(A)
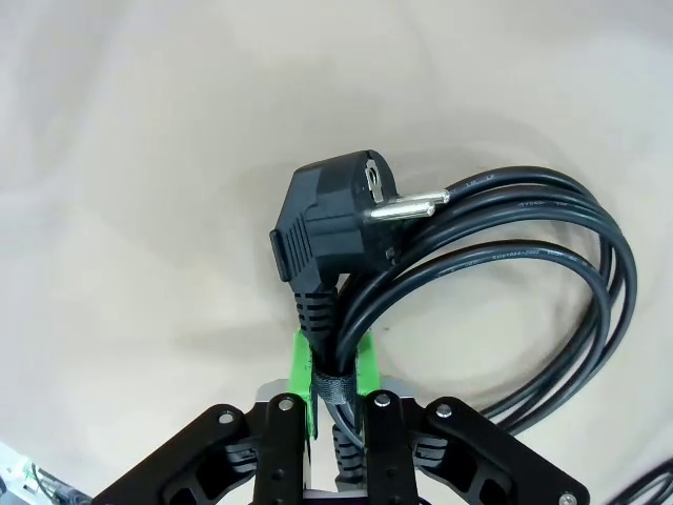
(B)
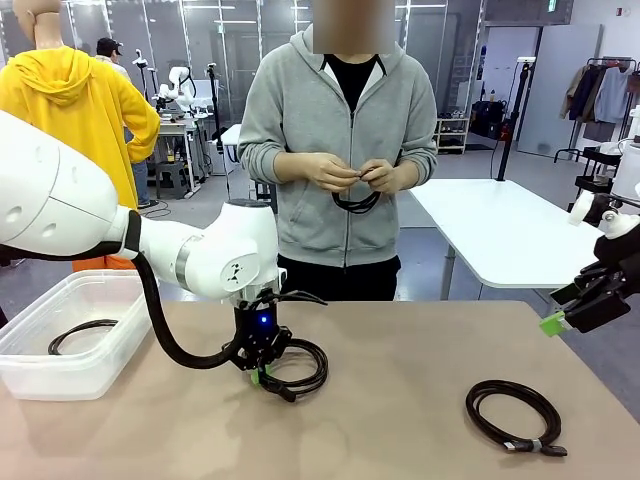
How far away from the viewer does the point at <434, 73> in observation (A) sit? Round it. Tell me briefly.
Close to 13 cm.

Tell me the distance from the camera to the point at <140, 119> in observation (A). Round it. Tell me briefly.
Depth: 13 cm.

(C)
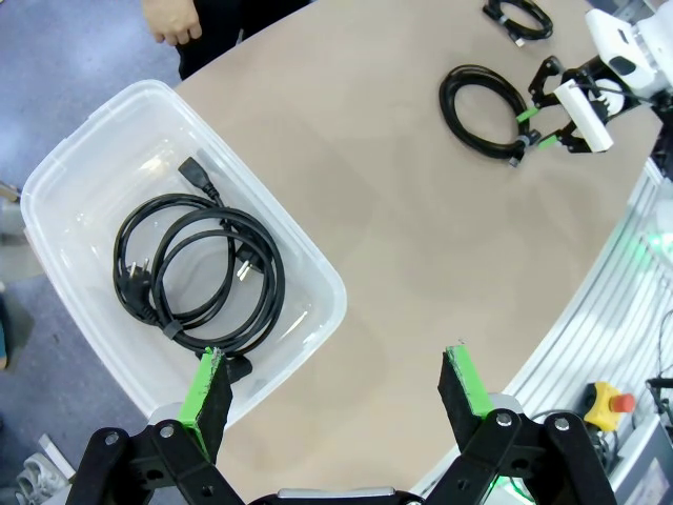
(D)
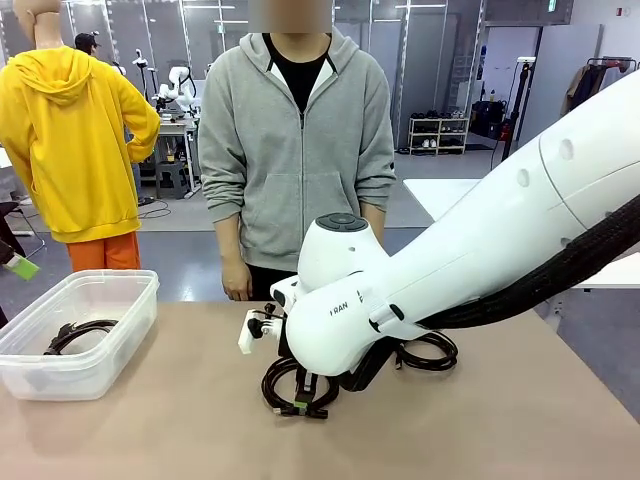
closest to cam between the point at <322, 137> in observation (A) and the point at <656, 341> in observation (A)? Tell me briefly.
It's the point at <322, 137> in observation (A).

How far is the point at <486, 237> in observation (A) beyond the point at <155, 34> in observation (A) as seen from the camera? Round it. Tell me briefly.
It's 3 cm deeper.

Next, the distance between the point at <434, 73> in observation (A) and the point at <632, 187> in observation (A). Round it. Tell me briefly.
About 11 cm, straight-line.

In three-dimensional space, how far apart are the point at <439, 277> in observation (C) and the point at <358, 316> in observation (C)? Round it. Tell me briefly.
About 11 cm, straight-line.

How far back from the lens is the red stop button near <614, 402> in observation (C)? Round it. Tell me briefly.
About 53 cm.

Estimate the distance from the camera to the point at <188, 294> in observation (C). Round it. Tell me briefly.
41 cm.

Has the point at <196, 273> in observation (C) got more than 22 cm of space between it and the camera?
Yes.

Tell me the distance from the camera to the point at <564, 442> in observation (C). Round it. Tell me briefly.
Approximately 8 cm.

